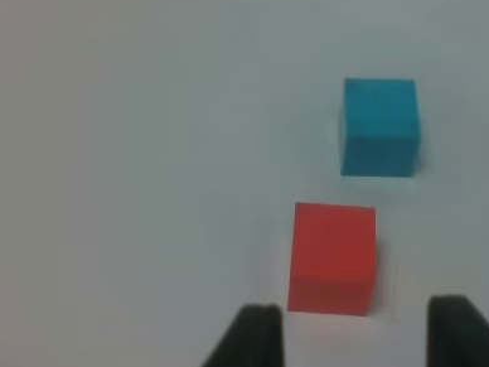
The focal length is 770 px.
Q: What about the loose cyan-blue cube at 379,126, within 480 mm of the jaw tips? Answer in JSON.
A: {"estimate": true}
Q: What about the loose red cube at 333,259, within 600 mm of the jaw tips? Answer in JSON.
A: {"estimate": true}
